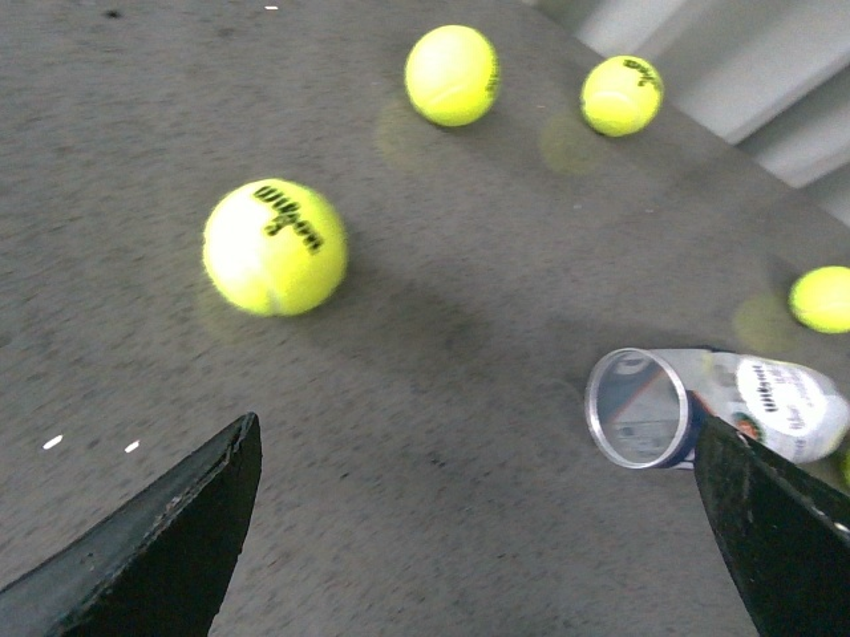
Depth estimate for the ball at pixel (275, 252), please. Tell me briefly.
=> The distance from the camera to the ball at pixel (275, 252) is 24.0 centimetres.
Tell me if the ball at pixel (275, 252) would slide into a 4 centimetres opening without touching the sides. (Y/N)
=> N
